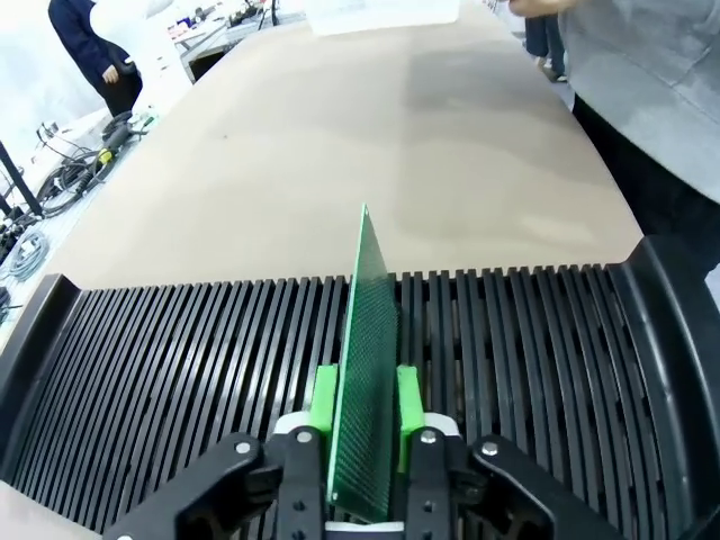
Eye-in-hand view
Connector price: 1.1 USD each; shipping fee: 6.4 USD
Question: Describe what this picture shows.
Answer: A gripper with bright green fingertips holds a thin green board upright over a black slotted rack on a tan table, with people and cables in the background.

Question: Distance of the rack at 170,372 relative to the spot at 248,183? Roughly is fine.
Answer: 218 mm

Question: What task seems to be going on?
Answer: Placing or removing a board in a slotted rack

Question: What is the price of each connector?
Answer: Each connector costs 1.1 USD.

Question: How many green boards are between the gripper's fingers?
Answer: There is one green board between the fingers.

